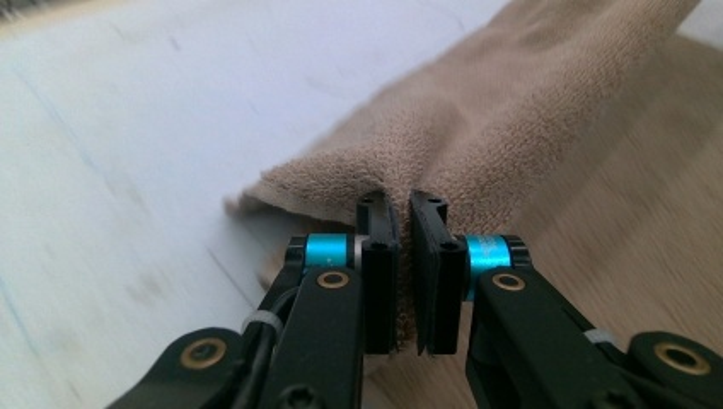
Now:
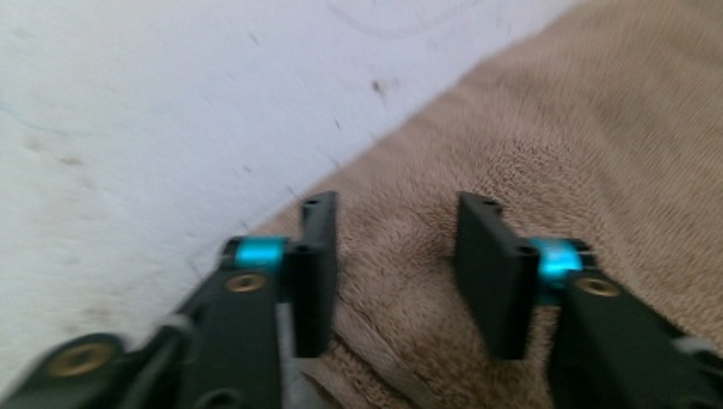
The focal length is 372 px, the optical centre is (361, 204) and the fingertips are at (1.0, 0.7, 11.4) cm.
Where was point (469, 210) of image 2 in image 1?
[413, 207]
